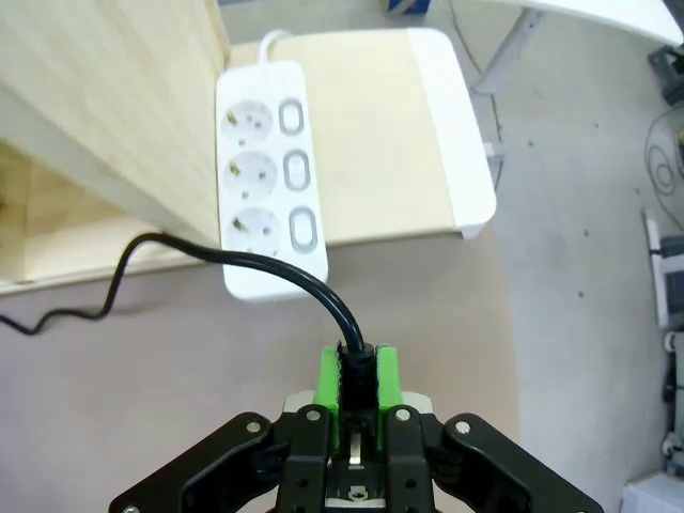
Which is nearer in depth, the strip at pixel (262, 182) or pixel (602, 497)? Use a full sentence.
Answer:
Between the strip at pixel (262, 182) and pixel (602, 497), the one closer to the camera is the strip at pixel (262, 182).
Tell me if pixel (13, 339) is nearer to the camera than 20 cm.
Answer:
nope
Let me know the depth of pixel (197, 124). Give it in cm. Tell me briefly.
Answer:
In camera coordinates, pixel (197, 124) has a depth of 21.7 cm.
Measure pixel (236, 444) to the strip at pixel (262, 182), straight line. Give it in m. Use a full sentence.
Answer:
As the crow flies, pixel (236, 444) to the strip at pixel (262, 182) is 0.200 m.
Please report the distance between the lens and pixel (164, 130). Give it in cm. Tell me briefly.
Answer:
From the lens, pixel (164, 130) is about 15.9 cm away.
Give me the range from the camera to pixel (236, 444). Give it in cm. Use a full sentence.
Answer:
From where the picture was taken, pixel (236, 444) is about 8.9 cm away.
